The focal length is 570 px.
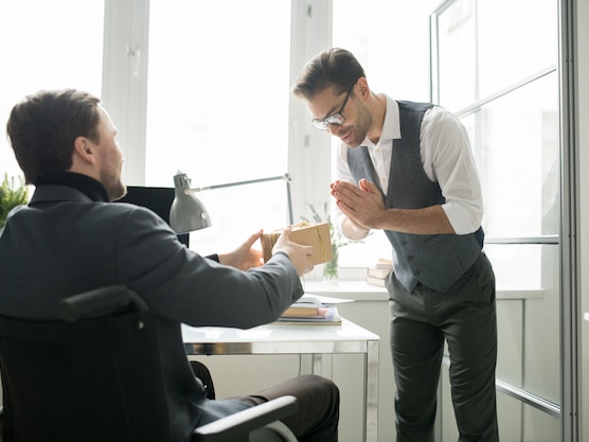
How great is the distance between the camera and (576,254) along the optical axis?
70.1 inches

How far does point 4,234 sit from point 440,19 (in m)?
2.29

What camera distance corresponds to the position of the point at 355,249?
10.2 feet

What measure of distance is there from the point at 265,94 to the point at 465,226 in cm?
161

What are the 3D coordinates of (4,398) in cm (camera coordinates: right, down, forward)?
(-54, 33, 107)

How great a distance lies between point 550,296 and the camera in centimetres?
193

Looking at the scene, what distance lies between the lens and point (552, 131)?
1.93m

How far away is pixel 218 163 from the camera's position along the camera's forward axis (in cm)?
294

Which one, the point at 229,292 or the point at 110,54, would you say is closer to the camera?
the point at 229,292

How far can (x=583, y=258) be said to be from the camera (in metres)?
2.63

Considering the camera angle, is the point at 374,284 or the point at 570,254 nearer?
the point at 570,254

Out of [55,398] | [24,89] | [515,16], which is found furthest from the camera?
[24,89]

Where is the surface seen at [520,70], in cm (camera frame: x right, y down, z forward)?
(86, -57, 216)

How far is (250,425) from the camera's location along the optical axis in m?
1.01

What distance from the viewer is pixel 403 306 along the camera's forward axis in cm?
196

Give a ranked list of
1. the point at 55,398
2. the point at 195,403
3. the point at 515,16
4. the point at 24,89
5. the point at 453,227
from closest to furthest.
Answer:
the point at 55,398, the point at 195,403, the point at 453,227, the point at 515,16, the point at 24,89

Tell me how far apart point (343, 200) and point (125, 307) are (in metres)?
0.99

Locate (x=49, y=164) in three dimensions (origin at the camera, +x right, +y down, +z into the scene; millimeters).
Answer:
(-474, -109, 1105)

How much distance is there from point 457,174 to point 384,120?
0.31m

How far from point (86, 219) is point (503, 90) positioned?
72.4 inches

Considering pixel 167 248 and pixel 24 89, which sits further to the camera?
pixel 24 89

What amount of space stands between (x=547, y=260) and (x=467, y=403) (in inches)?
22.2

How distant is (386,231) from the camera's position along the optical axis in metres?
1.94
